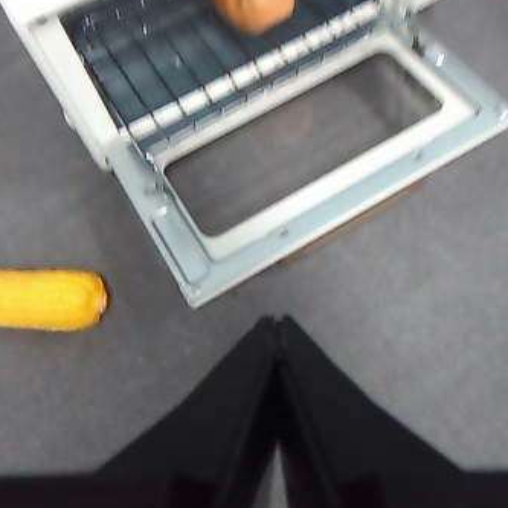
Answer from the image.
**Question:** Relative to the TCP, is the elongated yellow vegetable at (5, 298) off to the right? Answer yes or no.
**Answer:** No.

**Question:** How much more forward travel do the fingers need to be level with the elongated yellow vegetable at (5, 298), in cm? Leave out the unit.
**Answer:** 35.3

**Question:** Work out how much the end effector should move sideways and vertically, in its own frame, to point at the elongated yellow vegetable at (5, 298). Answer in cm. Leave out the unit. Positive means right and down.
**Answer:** [-20.2, 17.9]

